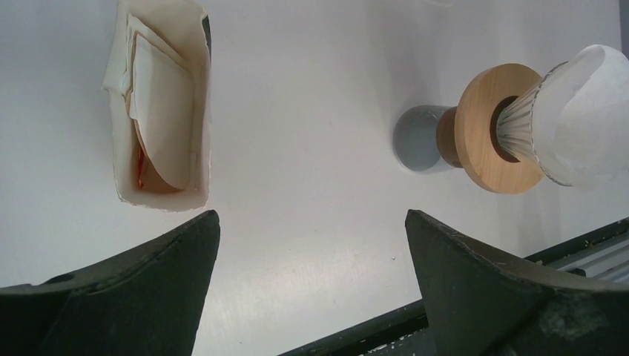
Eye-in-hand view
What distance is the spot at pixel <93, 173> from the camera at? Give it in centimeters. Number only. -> 30.5
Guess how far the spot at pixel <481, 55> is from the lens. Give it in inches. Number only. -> 17.9
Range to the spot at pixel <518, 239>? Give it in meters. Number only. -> 0.498
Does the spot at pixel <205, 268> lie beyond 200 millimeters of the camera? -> No.
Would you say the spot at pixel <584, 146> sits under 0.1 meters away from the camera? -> No.
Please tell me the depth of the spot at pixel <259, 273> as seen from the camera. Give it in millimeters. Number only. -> 364
